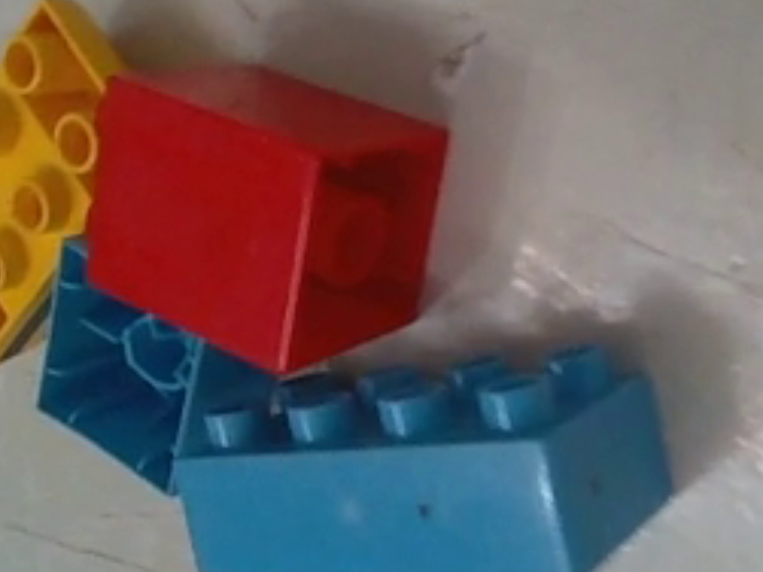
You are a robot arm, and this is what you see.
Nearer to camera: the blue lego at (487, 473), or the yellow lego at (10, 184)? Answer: The blue lego
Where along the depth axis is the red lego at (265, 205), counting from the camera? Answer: About 156 mm
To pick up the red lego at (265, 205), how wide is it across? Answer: About 48 mm
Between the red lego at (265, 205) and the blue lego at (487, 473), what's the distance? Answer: About 45 mm
